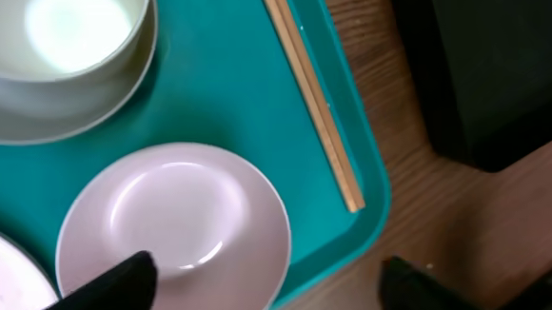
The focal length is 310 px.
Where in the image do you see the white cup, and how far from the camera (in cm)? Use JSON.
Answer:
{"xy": [77, 25], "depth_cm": 17.6}

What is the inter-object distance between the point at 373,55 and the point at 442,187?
134 mm

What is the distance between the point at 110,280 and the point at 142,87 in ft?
0.479

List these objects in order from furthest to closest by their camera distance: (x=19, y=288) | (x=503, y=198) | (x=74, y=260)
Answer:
(x=503, y=198) > (x=19, y=288) > (x=74, y=260)

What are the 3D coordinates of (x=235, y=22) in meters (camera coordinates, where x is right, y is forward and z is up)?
(-0.027, 0.206, 0.089)

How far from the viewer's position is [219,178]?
0.207 m

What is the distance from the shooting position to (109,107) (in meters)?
0.156

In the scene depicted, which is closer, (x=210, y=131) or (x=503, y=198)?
(x=210, y=131)

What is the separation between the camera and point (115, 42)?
0.182m

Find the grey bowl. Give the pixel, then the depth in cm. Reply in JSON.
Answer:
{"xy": [59, 110], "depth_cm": 16.2}

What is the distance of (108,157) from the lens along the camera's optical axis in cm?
18.9

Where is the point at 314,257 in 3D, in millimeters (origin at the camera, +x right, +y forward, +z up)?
(30, 240, -79)

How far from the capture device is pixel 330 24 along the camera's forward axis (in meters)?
0.210

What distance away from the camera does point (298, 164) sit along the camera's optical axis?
0.755 feet

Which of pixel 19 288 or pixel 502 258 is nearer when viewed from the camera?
pixel 19 288

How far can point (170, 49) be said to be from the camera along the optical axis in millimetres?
195

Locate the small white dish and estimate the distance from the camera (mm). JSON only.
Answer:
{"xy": [178, 223], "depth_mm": 204}

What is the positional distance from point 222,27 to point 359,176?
15.0cm

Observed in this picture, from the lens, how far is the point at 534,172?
1.031ft

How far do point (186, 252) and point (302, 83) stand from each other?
0.143 metres
